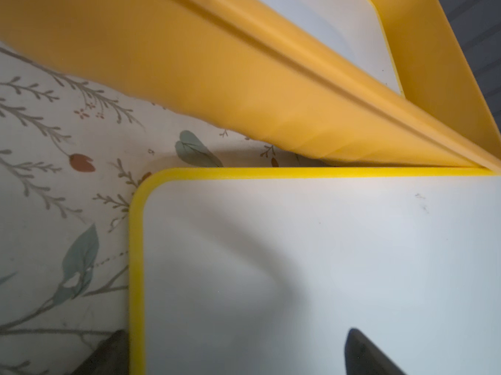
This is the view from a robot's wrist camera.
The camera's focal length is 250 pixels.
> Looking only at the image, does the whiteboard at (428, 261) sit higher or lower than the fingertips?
higher
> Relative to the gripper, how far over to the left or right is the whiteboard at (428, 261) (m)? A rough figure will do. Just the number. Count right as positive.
+0.11
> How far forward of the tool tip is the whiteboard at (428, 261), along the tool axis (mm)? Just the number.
49
